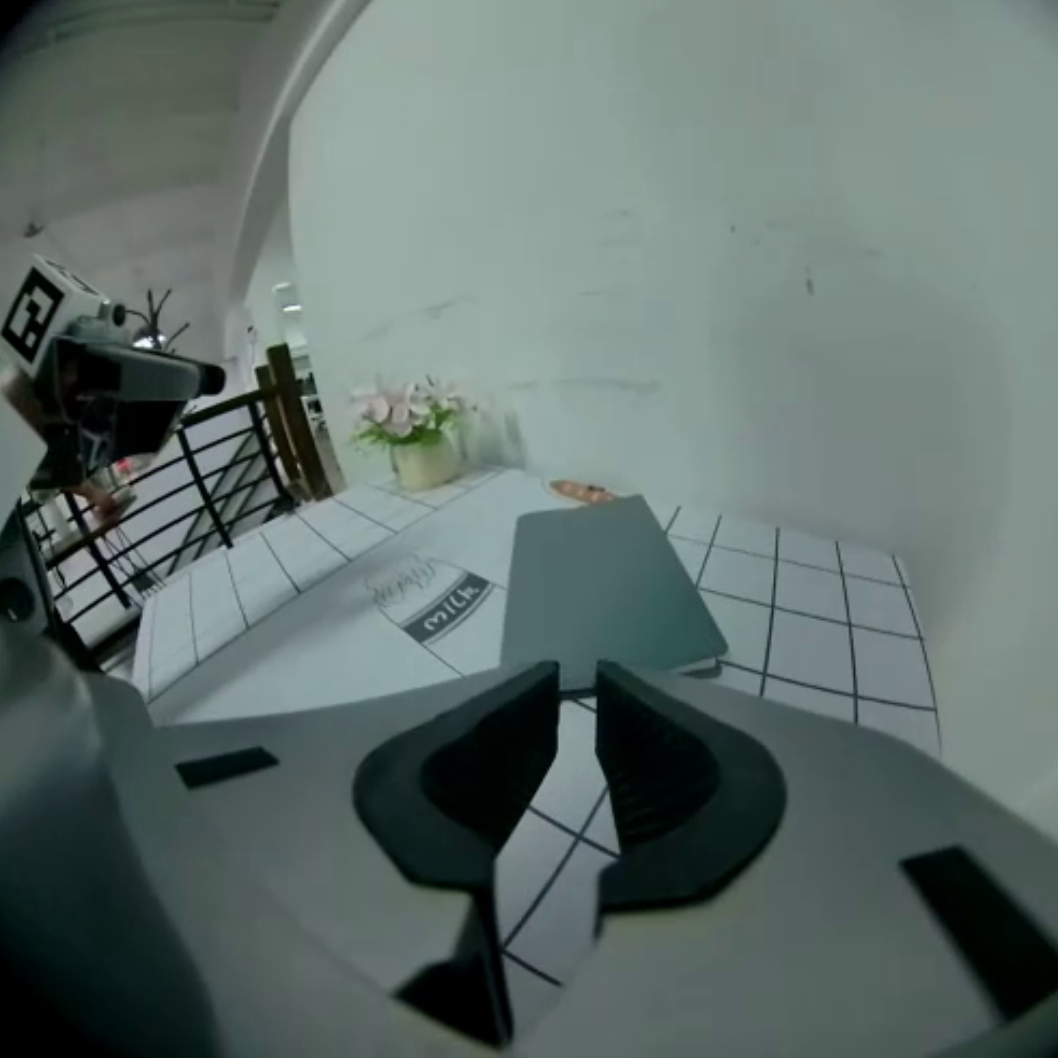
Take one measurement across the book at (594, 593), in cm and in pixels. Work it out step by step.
Actual size ≈ 17.2 cm
Edges: (504, 617), (685, 570)
Apparent size = √((685 − 504)² + (617 − 570)²) = 187 px
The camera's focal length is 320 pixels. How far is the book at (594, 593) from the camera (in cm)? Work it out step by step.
Distance from the camera = focal length × actual size / apparent size = 320 × 17.2 / 187 = 29.4 cm
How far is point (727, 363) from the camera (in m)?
0.324
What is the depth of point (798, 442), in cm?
31.1
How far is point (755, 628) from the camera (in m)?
0.233
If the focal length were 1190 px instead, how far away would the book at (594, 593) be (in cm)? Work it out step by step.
Distance from the camera = focal length × actual size / apparent size = 1190 × 17.2 / 187 = 109.5 cm
